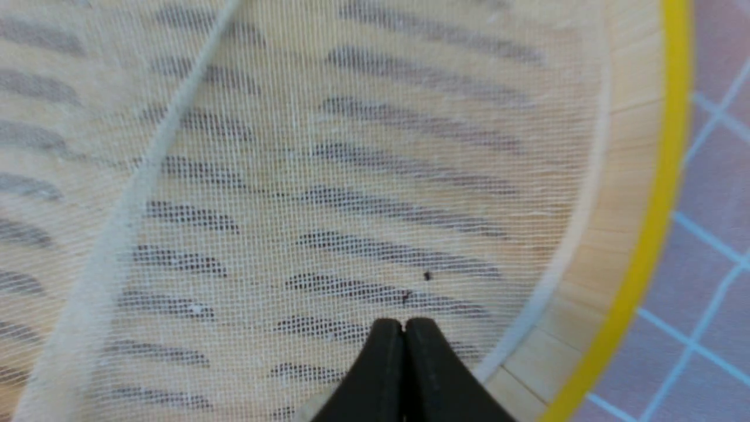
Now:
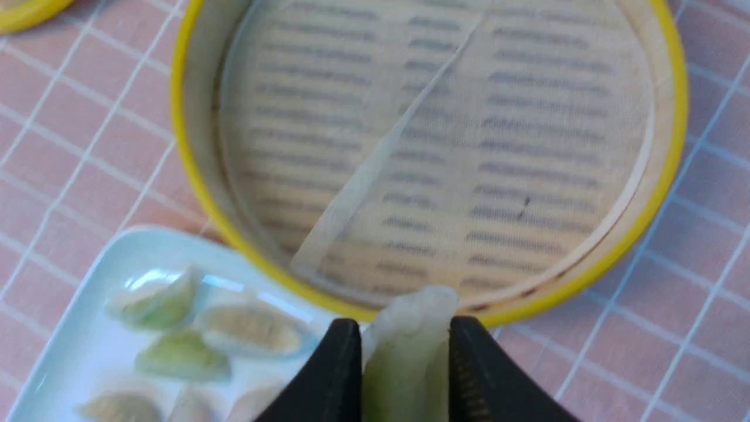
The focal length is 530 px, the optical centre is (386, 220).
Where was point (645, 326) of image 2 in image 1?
out of view
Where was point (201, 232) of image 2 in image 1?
out of view
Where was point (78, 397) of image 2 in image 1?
out of view
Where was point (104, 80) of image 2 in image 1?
out of view
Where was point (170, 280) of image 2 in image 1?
out of view
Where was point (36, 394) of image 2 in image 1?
out of view
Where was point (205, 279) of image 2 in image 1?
out of view
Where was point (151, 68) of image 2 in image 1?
out of view
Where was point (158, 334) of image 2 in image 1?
out of view
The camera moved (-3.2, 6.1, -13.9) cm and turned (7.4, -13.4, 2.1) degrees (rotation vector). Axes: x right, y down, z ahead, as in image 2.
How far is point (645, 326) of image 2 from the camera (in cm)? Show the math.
In image 1: out of view, so can't triangulate
Depth ≈ 29.6 cm
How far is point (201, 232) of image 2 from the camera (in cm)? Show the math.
In image 1: out of view, so can't triangulate
Depth ≈ 32.5 cm
